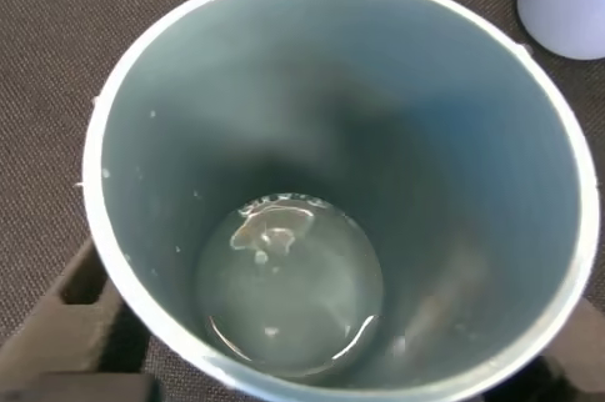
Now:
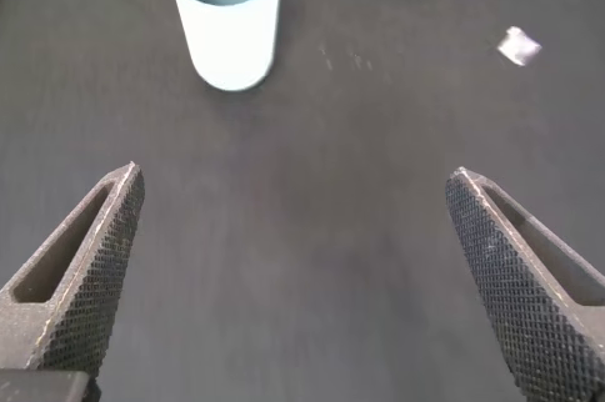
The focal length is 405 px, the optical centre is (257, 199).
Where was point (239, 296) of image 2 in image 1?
out of view
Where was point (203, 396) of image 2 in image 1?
out of view
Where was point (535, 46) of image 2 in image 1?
out of view
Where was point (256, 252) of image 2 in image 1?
out of view
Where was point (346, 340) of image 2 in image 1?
out of view
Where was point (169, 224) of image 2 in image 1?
out of view
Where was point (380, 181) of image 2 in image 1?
out of view
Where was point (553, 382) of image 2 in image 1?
on the gripper
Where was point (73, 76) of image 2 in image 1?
out of view
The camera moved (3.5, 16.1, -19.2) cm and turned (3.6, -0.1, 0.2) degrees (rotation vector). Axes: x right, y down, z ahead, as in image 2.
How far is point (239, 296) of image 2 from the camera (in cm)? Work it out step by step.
In image 1: out of view, so can't triangulate
Depth ≈ 28.0 cm
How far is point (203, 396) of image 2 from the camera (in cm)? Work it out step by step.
In image 1: out of view, so can't triangulate
Depth ≈ 26.0 cm
